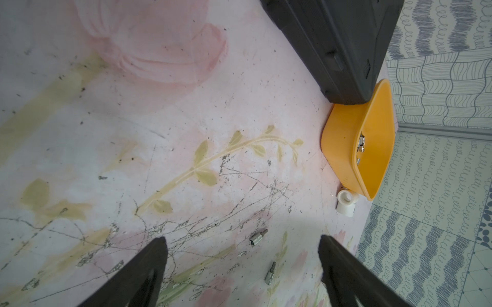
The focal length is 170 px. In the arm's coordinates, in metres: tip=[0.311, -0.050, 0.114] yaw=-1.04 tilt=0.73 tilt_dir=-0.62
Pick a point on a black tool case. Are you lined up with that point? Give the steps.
Black tool case: pixel (339, 33)
Going straight down, the gripper lands at: (180, 188)
Error right in the image ≈ 0.153 m
Error up in the image ≈ 0.146 m
Image right, in the arm's axes = (cos(yaw), sin(yaw)) = (cos(-1.04), sin(-1.04)) = (0.506, -0.862)
Image up, in the arm's axes = (-sin(yaw), cos(yaw)) = (0.862, 0.506)
Move = error right × image right + error up × image up = 0.153 × (0.506, -0.862) + 0.146 × (0.862, 0.506) = (0.203, -0.058) m
Goal = tip + move = (0.311, -0.050) + (0.203, -0.058) = (0.514, -0.108) m
Length of the move = √(0.203² + (-0.058)²) = 0.211 m
Lined up (within 0.02 m)? 0.211 ≥ 0.02, so no
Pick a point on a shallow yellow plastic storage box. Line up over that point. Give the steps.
Shallow yellow plastic storage box: pixel (344, 129)
Going straight down, the gripper lands at: (180, 188)
Error right in the image ≈ 0.255 m
Error up in the image ≈ 0.044 m
Image right, in the arm's axes = (cos(yaw), sin(yaw)) = (cos(-1.04), sin(-1.04)) = (0.506, -0.862)
Image up, in the arm's axes = (-sin(yaw), cos(yaw)) = (0.862, 0.506)
Move = error right × image right + error up × image up = 0.255 × (0.506, -0.862) + 0.044 × (0.862, 0.506) = (0.167, -0.198) m
Goal = tip + move = (0.311, -0.050) + (0.167, -0.198) = (0.478, -0.248) m
Length of the move = √(0.167² + (-0.198)²) = 0.259 m
Lined up already (within 0.02 m)? 0.259 ≥ 0.02, so no
